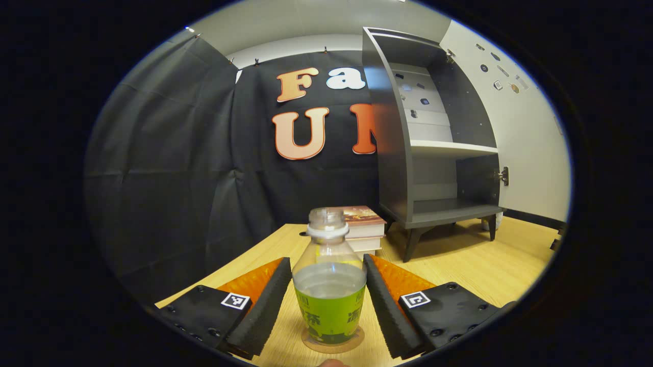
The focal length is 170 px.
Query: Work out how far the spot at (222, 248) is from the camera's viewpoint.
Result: approx. 0.657 m
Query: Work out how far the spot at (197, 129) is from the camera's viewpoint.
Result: approx. 0.561 m
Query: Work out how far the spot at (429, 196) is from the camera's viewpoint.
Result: approx. 0.568 m
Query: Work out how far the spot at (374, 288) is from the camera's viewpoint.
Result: approx. 0.090 m
